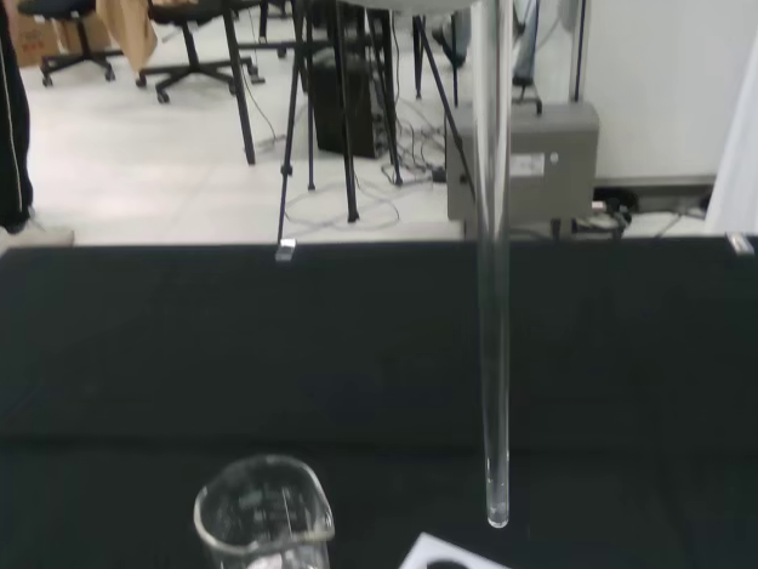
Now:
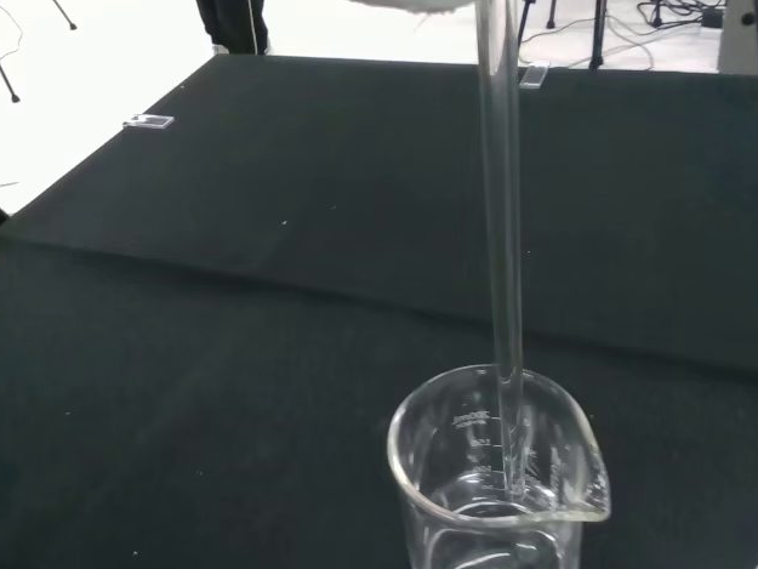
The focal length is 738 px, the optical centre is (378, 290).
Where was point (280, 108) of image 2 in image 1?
[78, 294]
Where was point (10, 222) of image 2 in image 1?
out of view
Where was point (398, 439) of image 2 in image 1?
[202, 517]
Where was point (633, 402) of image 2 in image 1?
[368, 480]
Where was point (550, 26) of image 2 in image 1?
[310, 188]
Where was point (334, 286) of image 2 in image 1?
[142, 434]
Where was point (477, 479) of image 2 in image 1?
[261, 544]
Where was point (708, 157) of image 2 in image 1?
[410, 303]
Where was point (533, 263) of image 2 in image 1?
[295, 394]
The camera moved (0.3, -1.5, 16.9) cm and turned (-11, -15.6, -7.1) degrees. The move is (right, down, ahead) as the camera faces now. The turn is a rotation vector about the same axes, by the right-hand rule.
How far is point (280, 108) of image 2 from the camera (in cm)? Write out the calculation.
In image 1: (78, 294)
Lens distortion: small
Corrected for the turn = (78, 294) rotated by (11, 15.6, 7.1) degrees = (300, 131)
Shift in y = 131 - 108 = 23 px
Pixels from centre = 131 - 290 = -159 px
Depth = (focal length · move down - pixels from centre · move ahead) / shift = (738 · (-1.5) - (-159) · 16.9) / 23 = (-1107 - (-2687.1)) / 23 = 1580.1 / 23 = 68.7 cm
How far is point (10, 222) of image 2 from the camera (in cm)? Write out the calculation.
In image 1: out of view, so can't triangulate
Estimated depth ≈ 58.3 cm
